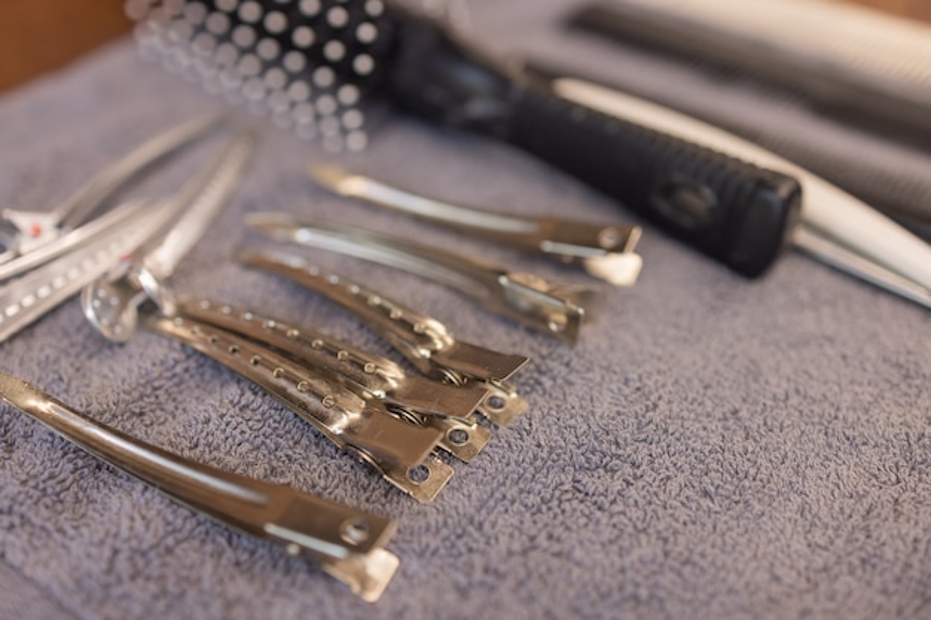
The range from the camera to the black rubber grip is 33.3 centimetres.
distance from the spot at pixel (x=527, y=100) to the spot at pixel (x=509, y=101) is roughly 0.7 centimetres
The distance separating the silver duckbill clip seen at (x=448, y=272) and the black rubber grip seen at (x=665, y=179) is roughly 6.4 centimetres.
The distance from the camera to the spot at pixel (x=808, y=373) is 30.7 centimetres.
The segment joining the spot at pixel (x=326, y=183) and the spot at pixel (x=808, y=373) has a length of 15.1 centimetres.
